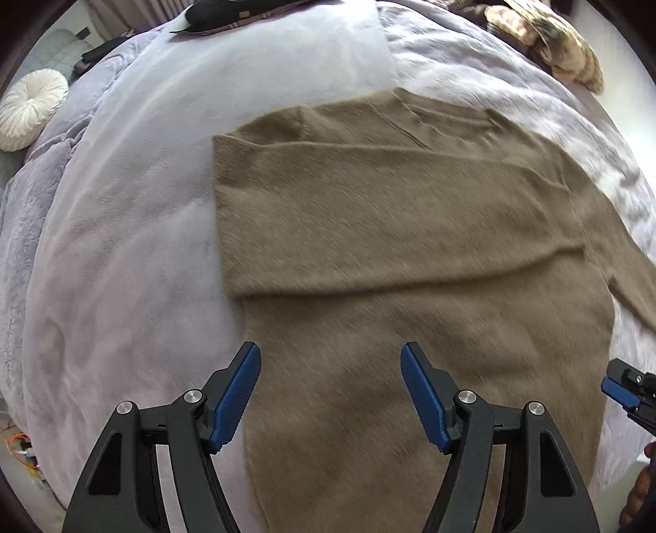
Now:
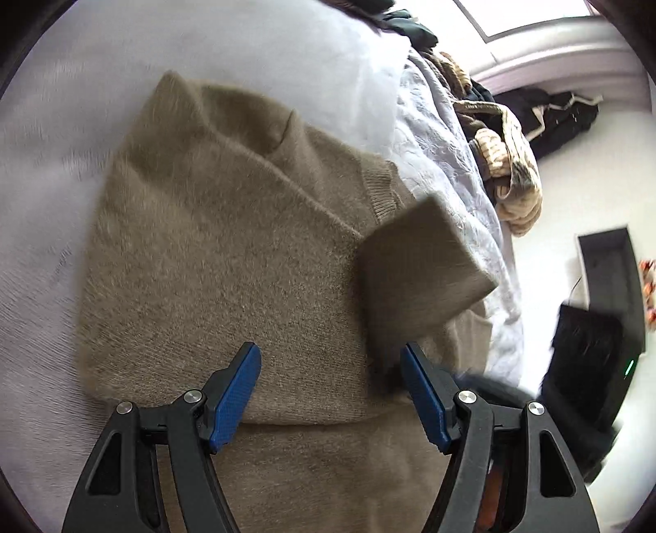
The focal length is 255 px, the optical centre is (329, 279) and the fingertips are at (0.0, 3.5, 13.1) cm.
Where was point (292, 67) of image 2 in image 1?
[286, 79]
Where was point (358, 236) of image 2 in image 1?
[390, 148]
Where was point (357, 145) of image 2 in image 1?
[365, 92]
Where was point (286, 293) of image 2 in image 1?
[345, 205]
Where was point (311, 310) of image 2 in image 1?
[369, 209]
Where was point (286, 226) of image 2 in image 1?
[330, 168]
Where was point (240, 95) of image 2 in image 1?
[262, 119]
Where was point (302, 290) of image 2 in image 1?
[357, 199]
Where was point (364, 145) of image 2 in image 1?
[371, 89]
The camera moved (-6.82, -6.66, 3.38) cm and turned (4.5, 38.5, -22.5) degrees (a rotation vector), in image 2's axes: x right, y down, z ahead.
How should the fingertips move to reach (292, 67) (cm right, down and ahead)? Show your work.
In image 1: (286, 79)
Lens distortion: too large to triangulate
Depth by eye ≈ 15.7 cm
Right of the camera ≈ -3.1 cm
Down from the camera ≈ -17.9 cm
Offset = (right, down, depth) − fingertips = (-3.1, -17.9, 15.7) − (0.0, 3.5, 13.1) = (-3.1, -21.4, 2.6) cm
Between the fingers? no
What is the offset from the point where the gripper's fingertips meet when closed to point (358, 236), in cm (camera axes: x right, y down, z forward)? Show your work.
In image 1: (390, 148)
Lens distortion: too large to triangulate
Depth by eye ≈ 18.1 cm
Right of the camera = (x − centre x) × depth / focal length = (358 − 329) × 18.1 / 255 = 2.1 cm
Down from the camera = (y − centre y) × depth / focal length = (236 − 279) × 18.1 / 255 = -3.1 cm
Offset = (right, down, depth) − fingertips = (2.1, -3.1, 18.1) − (0.0, 3.5, 13.1) = (2.1, -6.6, 5.0) cm
Between the fingers? no
